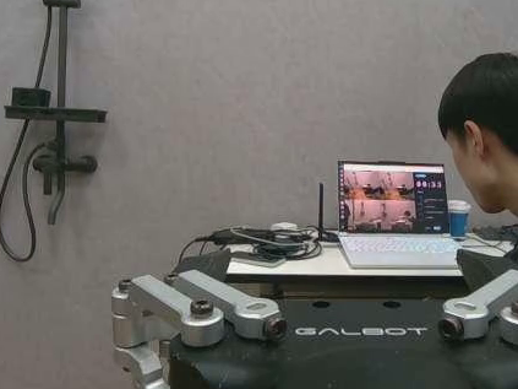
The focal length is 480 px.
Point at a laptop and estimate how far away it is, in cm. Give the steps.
Location: (393, 217)
Edges: (339, 215), (447, 215)
Size in the image = 447 − 339 = 108 px
Actual size ≈ 34.4 cm
Distance from the camera = focal length × actual size / size in the image = 480 × 34.4 / 108 = 152.9 cm
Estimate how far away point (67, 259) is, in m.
1.633
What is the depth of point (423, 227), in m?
1.498
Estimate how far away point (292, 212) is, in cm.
169.7
